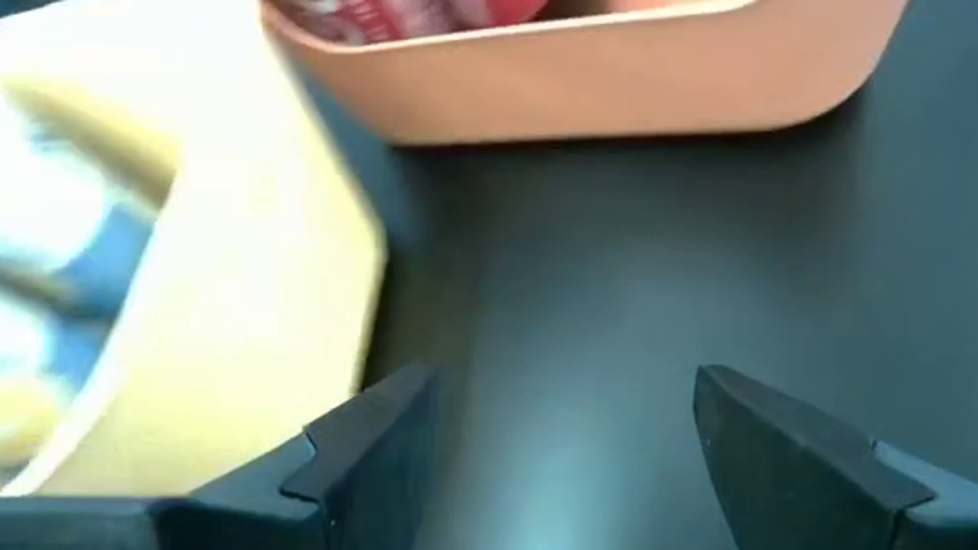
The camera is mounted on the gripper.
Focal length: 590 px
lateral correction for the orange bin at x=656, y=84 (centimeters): right by 3.9
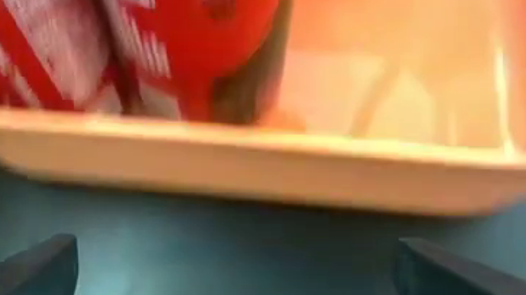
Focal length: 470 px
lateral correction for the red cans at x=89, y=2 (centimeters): left by 4.3
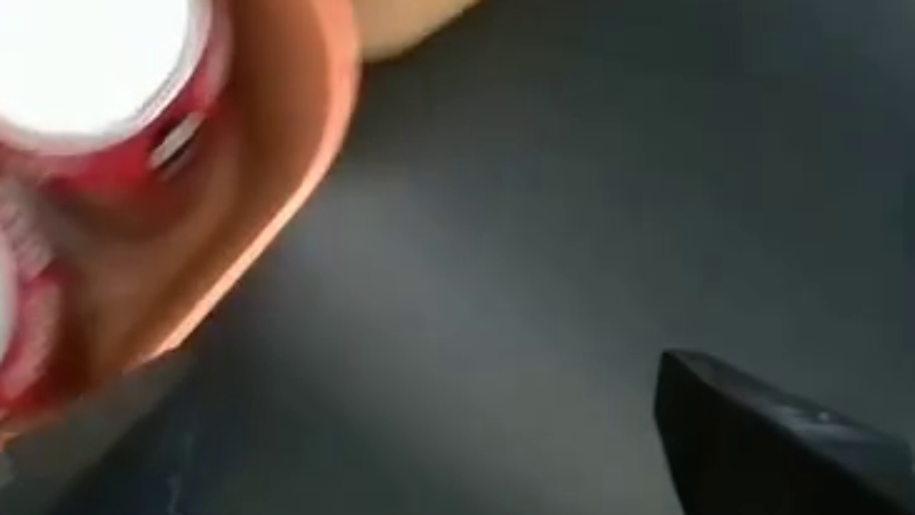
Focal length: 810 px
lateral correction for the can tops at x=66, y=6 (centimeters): left by 7.1
